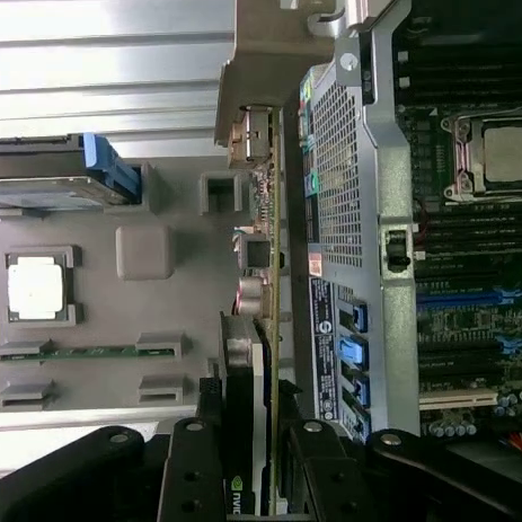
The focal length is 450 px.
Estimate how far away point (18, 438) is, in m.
0.376
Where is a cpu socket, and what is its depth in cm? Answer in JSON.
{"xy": [503, 147], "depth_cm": 35.6}
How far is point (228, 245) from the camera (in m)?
0.371
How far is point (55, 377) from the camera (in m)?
0.367
